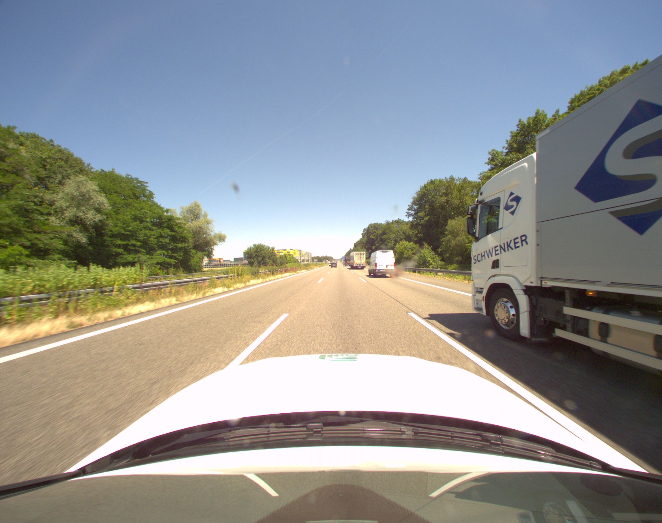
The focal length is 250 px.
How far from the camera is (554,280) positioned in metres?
3.73

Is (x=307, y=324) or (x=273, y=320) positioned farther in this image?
(x=273, y=320)

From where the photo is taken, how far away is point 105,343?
4941 millimetres

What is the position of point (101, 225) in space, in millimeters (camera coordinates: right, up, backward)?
(-35739, 5145, -37852)

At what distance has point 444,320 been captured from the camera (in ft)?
21.1

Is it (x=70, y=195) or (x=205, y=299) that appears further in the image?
(x=70, y=195)

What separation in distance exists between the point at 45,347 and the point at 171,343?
90.3 inches

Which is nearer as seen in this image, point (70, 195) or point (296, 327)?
point (296, 327)

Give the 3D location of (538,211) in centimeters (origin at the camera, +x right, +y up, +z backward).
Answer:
(325, 77, -397)

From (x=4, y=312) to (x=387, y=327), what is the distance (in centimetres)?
909

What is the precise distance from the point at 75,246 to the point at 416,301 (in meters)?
47.6

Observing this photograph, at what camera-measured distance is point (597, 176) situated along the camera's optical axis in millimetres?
3066

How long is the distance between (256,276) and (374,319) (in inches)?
745

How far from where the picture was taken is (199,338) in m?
5.20

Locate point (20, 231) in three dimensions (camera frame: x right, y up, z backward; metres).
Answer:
(-34.90, 3.07, -27.39)

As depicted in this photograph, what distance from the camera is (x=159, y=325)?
637 cm

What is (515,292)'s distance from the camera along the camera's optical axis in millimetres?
4543

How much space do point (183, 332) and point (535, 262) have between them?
23.3 ft

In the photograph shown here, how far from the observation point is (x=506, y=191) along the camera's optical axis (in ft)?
15.0

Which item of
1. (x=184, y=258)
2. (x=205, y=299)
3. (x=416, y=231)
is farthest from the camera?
(x=416, y=231)

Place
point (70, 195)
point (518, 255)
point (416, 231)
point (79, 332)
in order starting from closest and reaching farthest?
point (518, 255) → point (79, 332) → point (70, 195) → point (416, 231)

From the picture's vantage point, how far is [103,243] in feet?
120

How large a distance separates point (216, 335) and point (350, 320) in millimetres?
3227
